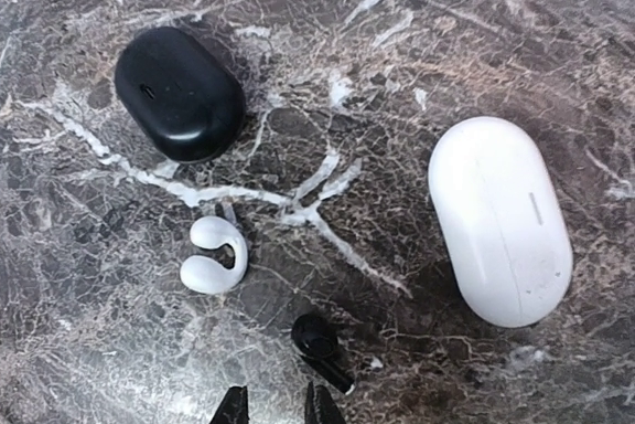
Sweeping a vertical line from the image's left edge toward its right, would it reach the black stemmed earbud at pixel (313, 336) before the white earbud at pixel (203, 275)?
no
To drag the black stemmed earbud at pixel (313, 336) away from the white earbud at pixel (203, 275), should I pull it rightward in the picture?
yes
